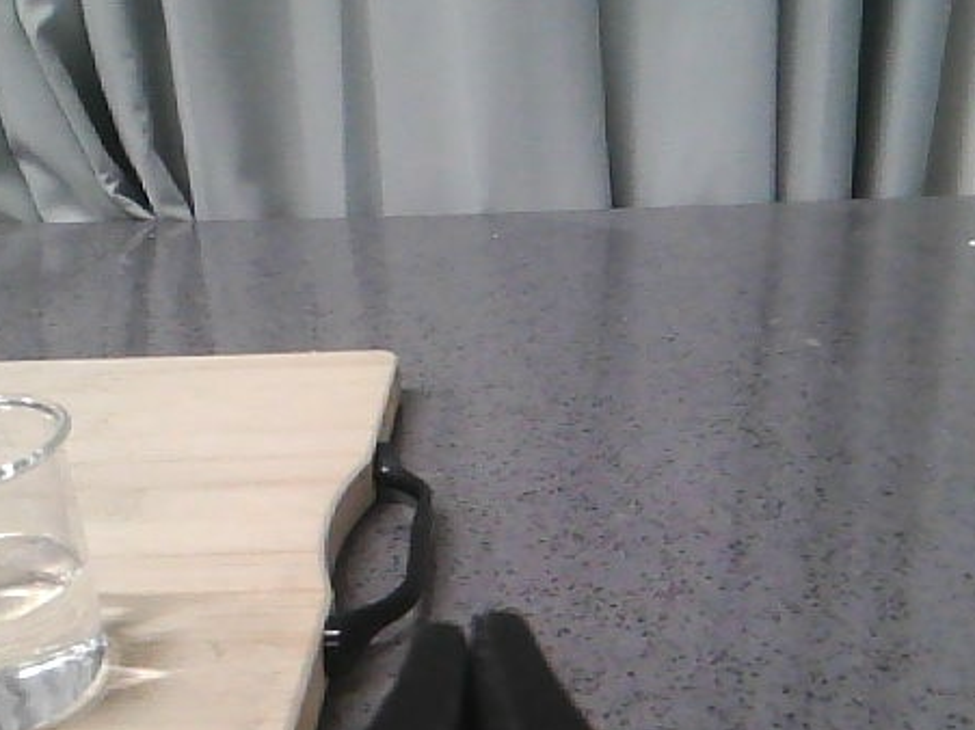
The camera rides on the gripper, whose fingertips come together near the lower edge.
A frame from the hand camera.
### Check whether the end effector's approach axis comes within 5 cm of the black handle. Answer yes or no.
No

### How far is the black handle in front of your fingers, counting only the direction they point? Tell me briefly.
Looks like 13 cm.

